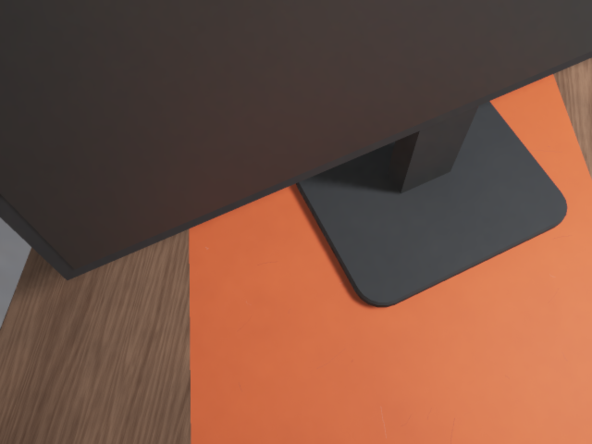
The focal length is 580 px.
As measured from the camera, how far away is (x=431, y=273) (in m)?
0.509

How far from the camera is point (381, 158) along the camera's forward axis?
562 mm

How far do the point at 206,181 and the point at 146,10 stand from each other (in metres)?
0.139

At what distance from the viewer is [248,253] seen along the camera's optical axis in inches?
20.89

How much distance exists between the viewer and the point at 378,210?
21.15 inches

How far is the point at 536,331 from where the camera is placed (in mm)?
495

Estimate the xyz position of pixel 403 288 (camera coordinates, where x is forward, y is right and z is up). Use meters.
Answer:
(0.503, 0.094, -0.058)

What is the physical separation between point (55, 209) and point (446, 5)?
241 mm

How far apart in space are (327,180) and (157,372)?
0.757 ft

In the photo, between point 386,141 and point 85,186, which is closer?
point 85,186

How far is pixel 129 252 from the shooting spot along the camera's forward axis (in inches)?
15.27

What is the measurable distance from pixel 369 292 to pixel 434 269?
0.203ft

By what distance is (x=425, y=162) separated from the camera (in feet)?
1.672

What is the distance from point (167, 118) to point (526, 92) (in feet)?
1.469

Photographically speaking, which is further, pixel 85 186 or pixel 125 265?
pixel 125 265

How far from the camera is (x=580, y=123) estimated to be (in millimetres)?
589

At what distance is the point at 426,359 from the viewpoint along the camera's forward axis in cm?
48.6

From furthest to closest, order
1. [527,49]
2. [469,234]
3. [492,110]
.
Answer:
[492,110] → [469,234] → [527,49]

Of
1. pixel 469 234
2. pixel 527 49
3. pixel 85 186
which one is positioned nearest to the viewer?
pixel 85 186

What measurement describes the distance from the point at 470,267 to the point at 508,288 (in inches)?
1.46

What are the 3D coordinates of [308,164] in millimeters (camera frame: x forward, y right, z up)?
(397, 9, 40)

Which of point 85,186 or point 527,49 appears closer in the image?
point 85,186

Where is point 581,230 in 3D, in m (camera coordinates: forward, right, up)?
(0.536, 0.265, -0.008)
